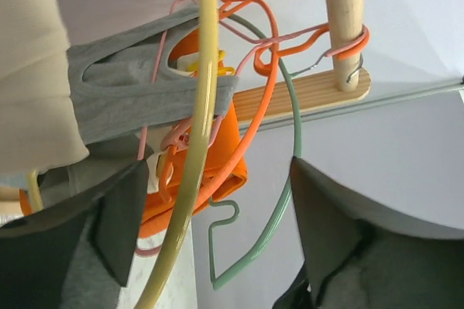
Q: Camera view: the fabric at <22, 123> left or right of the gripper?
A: left
